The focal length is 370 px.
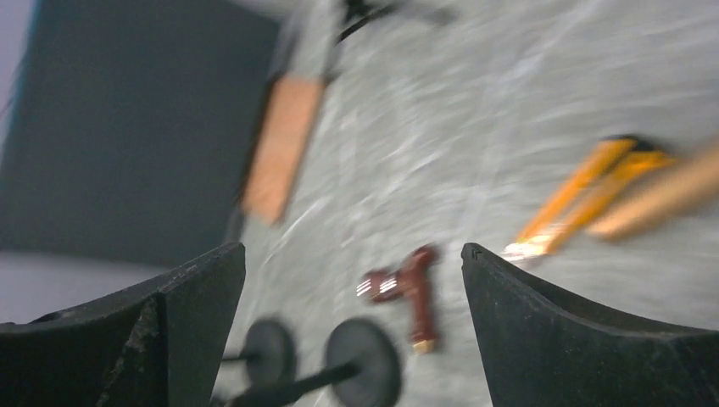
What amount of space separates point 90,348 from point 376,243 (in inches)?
14.98

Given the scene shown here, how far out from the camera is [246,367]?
1.769ft

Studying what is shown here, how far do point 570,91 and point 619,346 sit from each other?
331mm

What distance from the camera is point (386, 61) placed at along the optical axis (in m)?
0.471

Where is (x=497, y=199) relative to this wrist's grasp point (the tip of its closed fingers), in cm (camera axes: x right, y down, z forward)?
(13.3, -2.1, 20.7)

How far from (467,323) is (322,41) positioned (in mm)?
446

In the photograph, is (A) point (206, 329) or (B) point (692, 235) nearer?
(A) point (206, 329)

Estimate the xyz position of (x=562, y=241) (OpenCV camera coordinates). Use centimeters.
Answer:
(16.7, 3.3, 31.1)

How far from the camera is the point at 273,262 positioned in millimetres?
562

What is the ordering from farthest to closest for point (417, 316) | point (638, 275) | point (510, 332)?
1. point (417, 316)
2. point (638, 275)
3. point (510, 332)

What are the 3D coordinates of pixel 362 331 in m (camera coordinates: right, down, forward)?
(-0.004, 0.150, 0.423)

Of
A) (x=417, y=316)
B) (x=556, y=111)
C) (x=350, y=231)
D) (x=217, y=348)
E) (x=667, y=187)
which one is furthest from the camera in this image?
(x=350, y=231)

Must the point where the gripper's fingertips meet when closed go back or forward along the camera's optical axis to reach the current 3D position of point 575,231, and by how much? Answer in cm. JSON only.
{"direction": "forward", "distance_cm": 15.8}

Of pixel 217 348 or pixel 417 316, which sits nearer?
pixel 217 348

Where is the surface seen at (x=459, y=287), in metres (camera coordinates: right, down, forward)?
(0.094, 0.085, 0.368)

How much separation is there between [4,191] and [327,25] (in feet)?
1.586

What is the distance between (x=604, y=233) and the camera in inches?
10.88

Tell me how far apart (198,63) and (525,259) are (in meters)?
0.506

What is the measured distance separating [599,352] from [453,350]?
1.084 ft

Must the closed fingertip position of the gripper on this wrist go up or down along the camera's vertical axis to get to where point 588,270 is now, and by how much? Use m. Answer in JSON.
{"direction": "down", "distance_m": 0.038}

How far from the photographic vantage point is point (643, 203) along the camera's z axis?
260 mm

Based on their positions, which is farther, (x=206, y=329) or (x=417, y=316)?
(x=417, y=316)

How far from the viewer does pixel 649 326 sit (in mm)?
66

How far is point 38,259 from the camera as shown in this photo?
0.491 meters

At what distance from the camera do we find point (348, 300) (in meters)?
0.457

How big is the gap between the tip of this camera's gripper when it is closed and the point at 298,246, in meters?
0.395

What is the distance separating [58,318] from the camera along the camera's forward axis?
0.073 m
